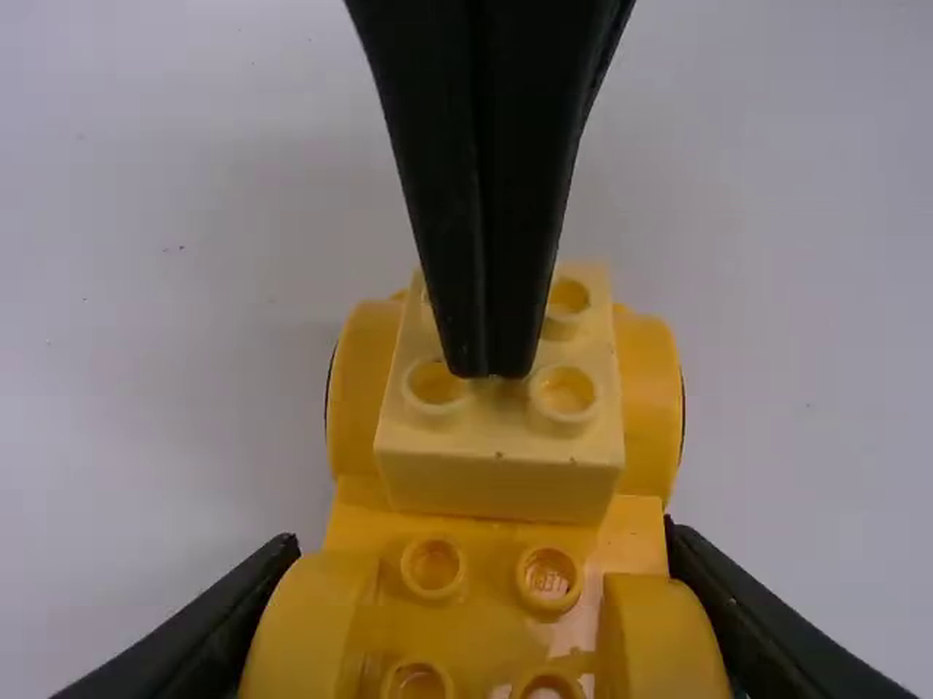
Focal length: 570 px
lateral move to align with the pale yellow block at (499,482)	right 2 mm
